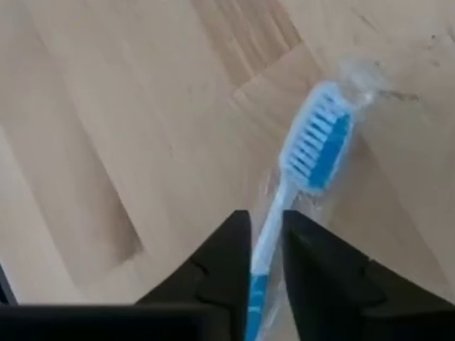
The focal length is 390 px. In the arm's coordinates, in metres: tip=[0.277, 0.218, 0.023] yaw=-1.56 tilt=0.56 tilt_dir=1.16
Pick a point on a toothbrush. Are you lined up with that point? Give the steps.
Toothbrush: pixel (317, 139)
Spot straight below the gripper: (289, 208)
Gap right in the image ≈ 0.012 m
Gap up in the image ≈ 0.024 m
Image right, in the arm's axes = (cos(yaw), sin(yaw)) = (cos(-1.56), sin(-1.56)) = (0.011, -1.000)
Image up, in the arm's axes = (-sin(yaw), cos(yaw)) = (1.000, 0.011)
Move = gap right × image right + gap up × image up = 0.012 × (0.011, -1.000) + 0.024 × (1.000, 0.011) = (0.024, -0.012) m
New position = tip + move = (0.277, 0.218) + (0.024, -0.012) = (0.301, 0.206) m
Distance to move = √(0.024² + (-0.012)²) = 0.027 m
Lined up (within 0.02 m)? 0.027 ≥ 0.02, so no
